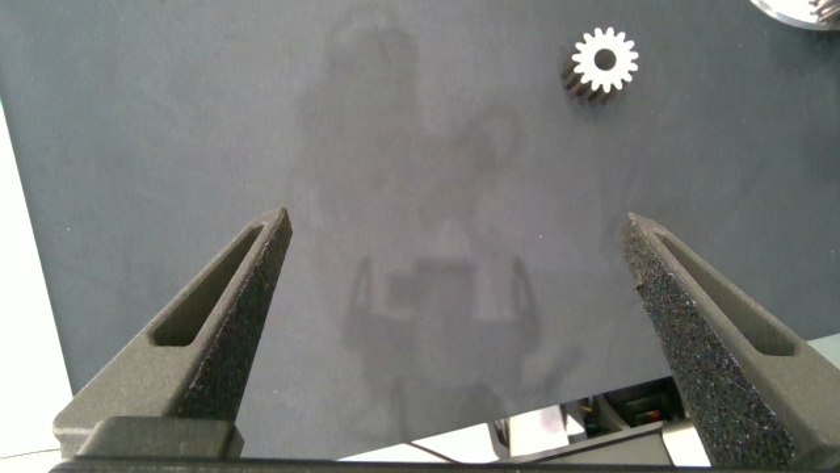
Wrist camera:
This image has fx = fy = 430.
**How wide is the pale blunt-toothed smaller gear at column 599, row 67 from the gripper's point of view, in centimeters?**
My estimate is 3.9 centimeters.

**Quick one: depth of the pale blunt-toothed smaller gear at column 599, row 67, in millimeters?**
Around 293 millimeters.

